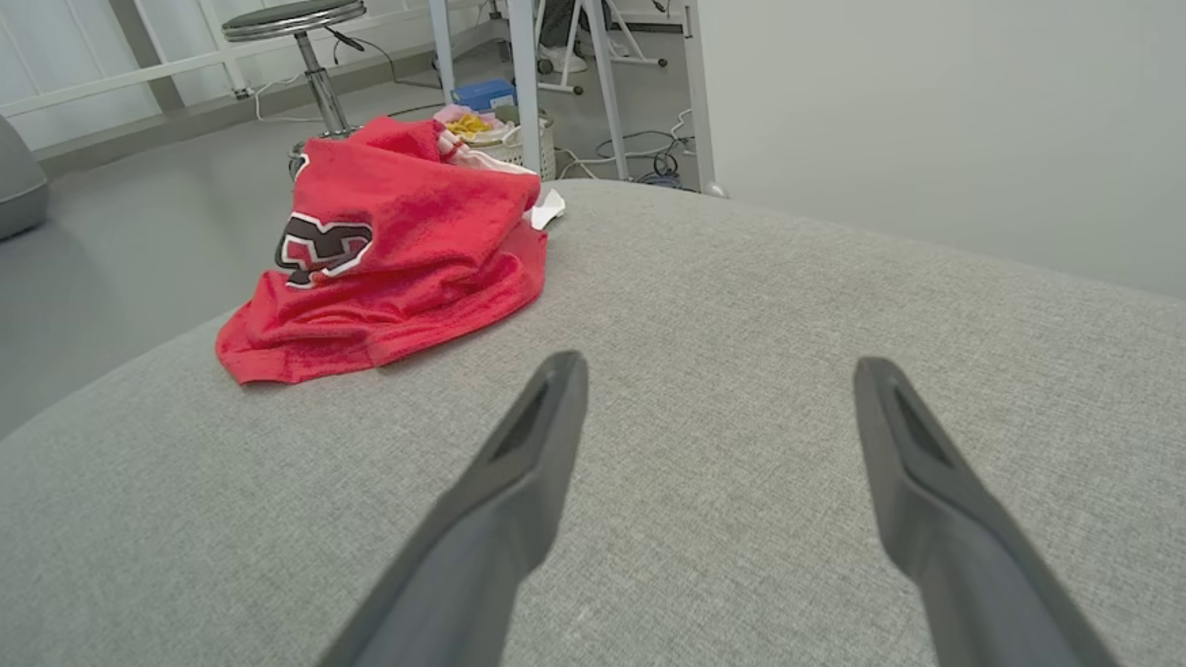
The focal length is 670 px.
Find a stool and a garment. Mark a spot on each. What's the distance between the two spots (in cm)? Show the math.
Stool: pixel (296, 18), depth ≈ 151.9 cm
Garment: pixel (410, 251), depth ≈ 36.0 cm
Gap across the image ≈ 100.2 cm
Depth gap = 151.9 - 36.0 = 115.9 cm
Total distance = √(gap across the image² + depth gap²) = √(100.2² + 115.9²) = 153.2 cm
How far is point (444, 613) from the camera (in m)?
0.07
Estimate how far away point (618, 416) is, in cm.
29.9
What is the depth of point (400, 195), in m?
0.36
